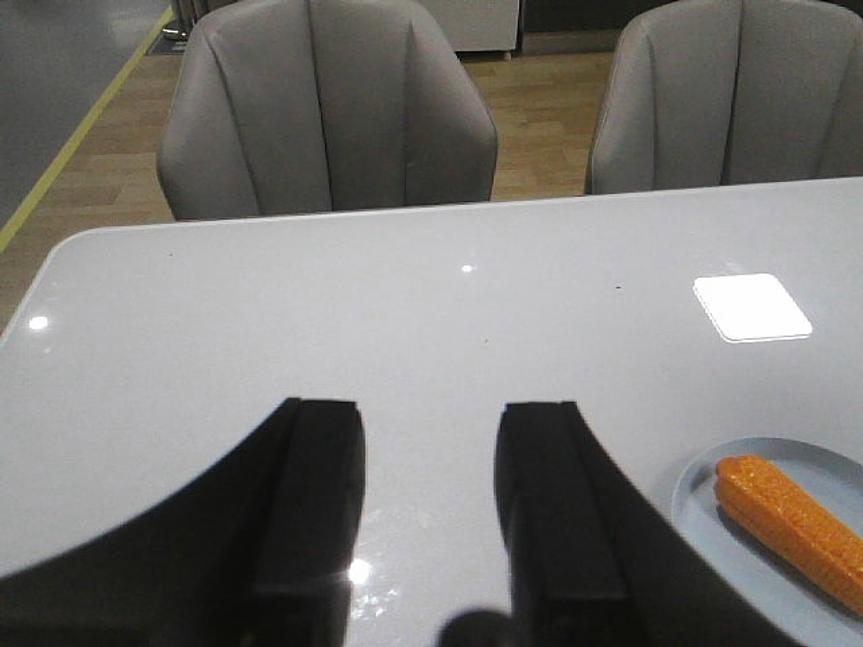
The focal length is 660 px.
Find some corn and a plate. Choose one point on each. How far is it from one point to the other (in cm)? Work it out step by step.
Corn: at (759, 498), depth ≈ 46.1 cm
Plate: at (796, 605), depth ≈ 44.4 cm
Gap in the image plane ≈ 6.9 cm
Depth gap = 46.1 − 44.4 = 1.7 cm
Total distance = √(gap in the image plane² + depth gap²) = √(6.9² + 1.7²) = 7.1 cm
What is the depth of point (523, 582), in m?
0.077
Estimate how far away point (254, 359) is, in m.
0.631
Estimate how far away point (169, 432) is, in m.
0.565
